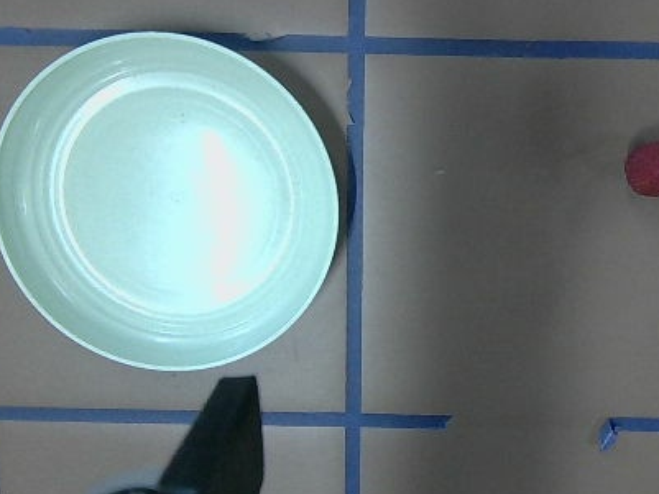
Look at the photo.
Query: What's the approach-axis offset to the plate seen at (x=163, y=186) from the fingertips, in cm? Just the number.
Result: 29.2
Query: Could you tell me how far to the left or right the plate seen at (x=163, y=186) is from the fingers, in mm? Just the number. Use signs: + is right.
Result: -176
